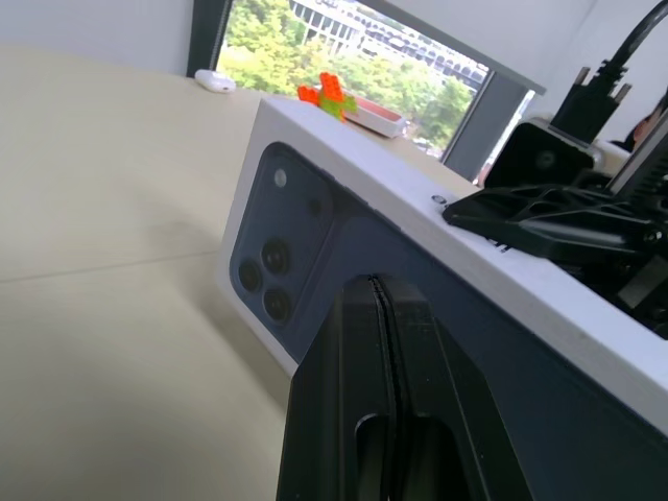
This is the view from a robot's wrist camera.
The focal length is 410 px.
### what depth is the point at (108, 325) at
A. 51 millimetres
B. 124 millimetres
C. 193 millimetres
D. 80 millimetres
C

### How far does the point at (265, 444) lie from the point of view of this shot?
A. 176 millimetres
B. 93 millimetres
A

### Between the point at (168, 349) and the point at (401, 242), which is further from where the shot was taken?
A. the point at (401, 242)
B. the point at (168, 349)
B

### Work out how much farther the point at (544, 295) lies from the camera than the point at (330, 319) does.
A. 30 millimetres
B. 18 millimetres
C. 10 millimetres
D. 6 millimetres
A

